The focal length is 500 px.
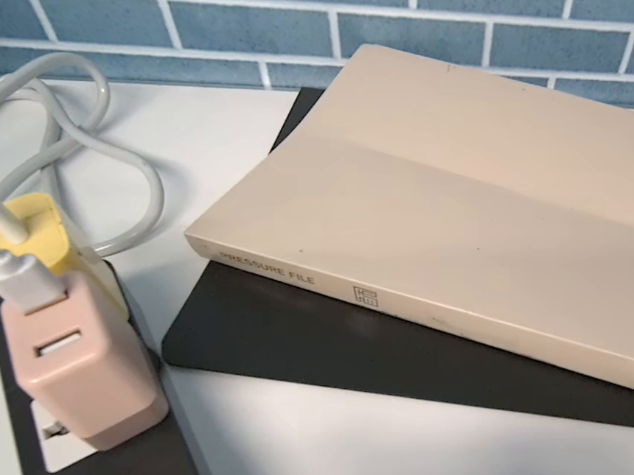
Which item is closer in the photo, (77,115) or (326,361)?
(326,361)

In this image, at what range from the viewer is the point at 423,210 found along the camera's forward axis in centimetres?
29.2

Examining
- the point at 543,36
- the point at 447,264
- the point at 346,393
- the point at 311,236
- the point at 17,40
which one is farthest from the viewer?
the point at 17,40

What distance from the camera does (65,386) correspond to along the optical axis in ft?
0.599

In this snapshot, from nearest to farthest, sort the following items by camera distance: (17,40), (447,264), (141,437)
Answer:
(141,437) < (447,264) < (17,40)

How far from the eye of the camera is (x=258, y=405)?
0.786ft

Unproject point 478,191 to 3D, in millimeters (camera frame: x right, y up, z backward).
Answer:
(101, 28, -302)

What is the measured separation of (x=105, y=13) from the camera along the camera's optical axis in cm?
47.2

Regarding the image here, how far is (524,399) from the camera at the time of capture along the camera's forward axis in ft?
0.717

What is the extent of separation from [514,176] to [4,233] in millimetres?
252

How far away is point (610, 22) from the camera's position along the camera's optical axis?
39.2 centimetres

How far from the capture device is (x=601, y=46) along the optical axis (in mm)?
404

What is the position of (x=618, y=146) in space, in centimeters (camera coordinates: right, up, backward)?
(21.4, 6.4, -32.1)

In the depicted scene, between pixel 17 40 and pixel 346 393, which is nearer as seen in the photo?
pixel 346 393

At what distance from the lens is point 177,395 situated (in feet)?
0.822

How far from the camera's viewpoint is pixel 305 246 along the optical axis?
0.913ft

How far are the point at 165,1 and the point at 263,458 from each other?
0.355 meters

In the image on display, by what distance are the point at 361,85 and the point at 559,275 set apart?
0.212m

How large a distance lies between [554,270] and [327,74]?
27.8 cm

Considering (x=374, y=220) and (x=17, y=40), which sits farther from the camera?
(x=17, y=40)

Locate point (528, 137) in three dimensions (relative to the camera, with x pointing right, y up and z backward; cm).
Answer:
(14.9, 6.8, -33.6)

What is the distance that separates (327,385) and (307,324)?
0.120 feet

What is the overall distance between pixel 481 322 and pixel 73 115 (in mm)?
329
